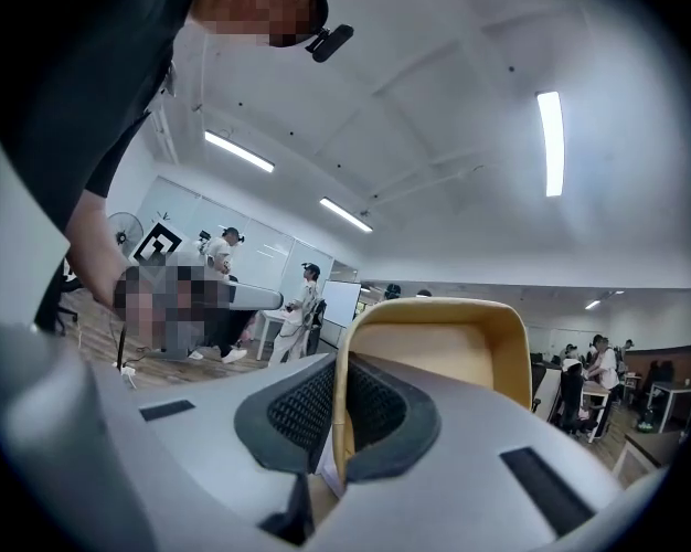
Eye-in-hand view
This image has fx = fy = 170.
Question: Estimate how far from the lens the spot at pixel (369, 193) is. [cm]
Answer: About 335.0 centimeters.

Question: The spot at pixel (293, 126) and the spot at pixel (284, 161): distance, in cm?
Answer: My estimate is 87.0 centimeters.

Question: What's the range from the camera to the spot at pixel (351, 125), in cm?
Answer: It's about 203.5 centimeters away.

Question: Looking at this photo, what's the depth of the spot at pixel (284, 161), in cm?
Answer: Around 296.2 centimeters.

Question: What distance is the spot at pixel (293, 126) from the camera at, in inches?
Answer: That's 86.6 inches.

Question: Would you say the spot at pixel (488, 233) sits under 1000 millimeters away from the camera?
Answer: No.

